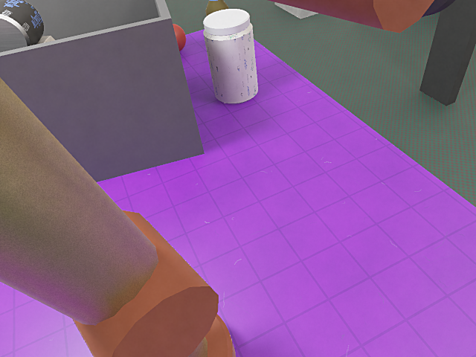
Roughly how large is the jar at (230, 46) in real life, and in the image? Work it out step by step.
Physical span ~ 16.3 cm
Edges: (224, 9), (241, 103)
Span in the image = sqrt((241 - 224)**2 + (103 - 9)**2) = 96 px
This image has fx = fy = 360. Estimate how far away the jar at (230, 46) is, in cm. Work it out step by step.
Distance from the camera = focal length * physical span / span in the image = 360 * 16.3 / 96 = 61.1 cm
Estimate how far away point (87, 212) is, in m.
0.166
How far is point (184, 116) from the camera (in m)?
0.535
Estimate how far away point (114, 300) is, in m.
0.197
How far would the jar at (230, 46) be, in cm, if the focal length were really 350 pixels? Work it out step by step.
Distance from the camera = focal length * physical span / span in the image = 350 * 16.3 / 96 = 59.4 cm
